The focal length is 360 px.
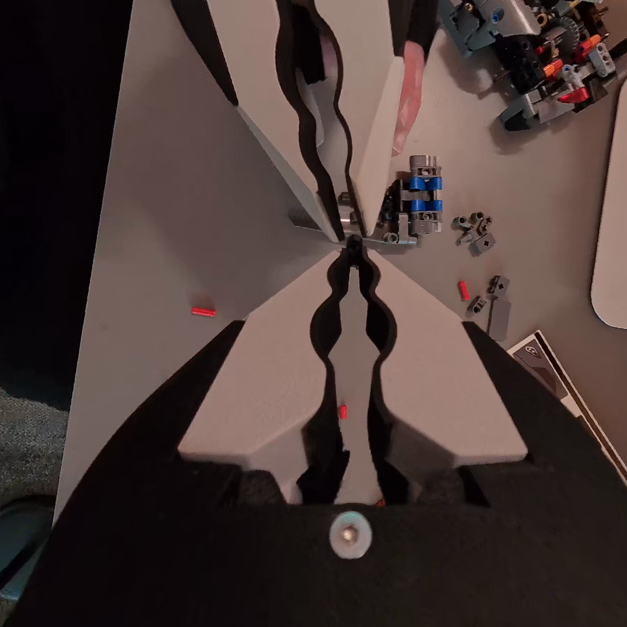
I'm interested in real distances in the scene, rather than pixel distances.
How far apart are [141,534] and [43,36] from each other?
18.53 inches

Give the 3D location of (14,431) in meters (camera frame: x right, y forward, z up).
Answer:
(-0.721, 1.010, -0.281)

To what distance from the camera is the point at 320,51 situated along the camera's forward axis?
160 mm

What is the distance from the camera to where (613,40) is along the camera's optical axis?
0.862ft

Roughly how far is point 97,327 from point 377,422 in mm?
246

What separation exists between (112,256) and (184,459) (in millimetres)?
231

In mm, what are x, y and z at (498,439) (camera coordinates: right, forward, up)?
(34, 64, -23)

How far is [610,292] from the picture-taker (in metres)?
0.283

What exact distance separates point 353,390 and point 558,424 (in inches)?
8.56

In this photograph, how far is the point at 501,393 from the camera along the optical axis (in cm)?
7.2

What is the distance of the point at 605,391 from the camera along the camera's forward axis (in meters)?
0.294

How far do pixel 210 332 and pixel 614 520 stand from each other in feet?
0.808

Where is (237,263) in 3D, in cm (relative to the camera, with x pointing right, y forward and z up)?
(-5.2, 26.5, 3.8)

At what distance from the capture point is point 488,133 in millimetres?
266

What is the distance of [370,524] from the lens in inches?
2.09

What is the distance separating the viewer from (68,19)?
357 mm

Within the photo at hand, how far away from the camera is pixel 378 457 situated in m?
0.282
